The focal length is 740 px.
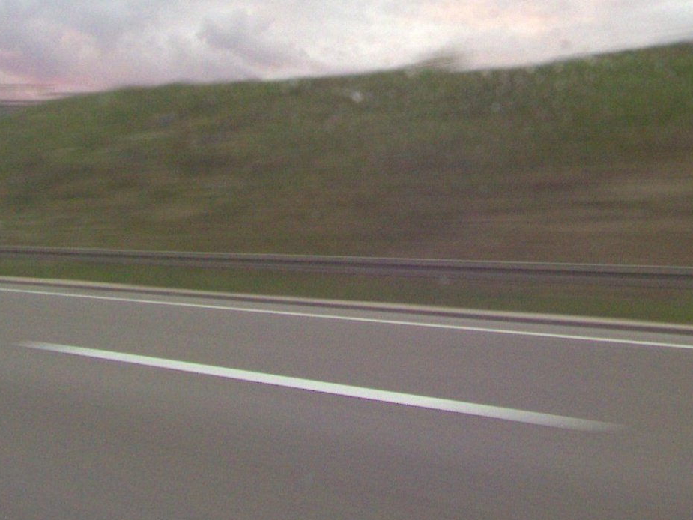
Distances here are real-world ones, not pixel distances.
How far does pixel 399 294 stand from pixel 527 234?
11.1 feet

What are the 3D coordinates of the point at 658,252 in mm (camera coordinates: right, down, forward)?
(5797, -123, 13185)

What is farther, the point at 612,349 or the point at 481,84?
the point at 481,84

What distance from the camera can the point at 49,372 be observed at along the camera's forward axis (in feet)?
24.6

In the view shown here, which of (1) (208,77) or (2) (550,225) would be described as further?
(1) (208,77)

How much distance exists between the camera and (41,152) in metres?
31.5

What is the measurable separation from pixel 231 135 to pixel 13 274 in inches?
350

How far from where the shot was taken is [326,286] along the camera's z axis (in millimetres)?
15112

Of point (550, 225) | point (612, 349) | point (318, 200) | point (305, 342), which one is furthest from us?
point (318, 200)

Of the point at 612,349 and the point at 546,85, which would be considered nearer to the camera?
the point at 612,349

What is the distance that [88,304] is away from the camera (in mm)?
13064

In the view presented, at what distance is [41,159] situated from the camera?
31.5 metres

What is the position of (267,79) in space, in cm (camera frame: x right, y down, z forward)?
(-322, -718, 3052)

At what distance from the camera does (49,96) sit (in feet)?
141

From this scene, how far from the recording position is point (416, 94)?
22817 millimetres

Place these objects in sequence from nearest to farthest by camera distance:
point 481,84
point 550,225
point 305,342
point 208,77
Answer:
1. point 305,342
2. point 550,225
3. point 481,84
4. point 208,77

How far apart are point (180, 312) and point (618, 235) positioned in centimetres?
830

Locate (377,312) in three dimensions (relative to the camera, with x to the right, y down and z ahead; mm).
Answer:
(515, 787, 11574)

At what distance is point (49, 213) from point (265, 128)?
8.16 metres

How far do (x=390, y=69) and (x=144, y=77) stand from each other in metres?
14.8

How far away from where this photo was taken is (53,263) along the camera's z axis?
21.2 meters

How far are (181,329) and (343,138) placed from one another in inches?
514

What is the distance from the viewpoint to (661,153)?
1583 cm
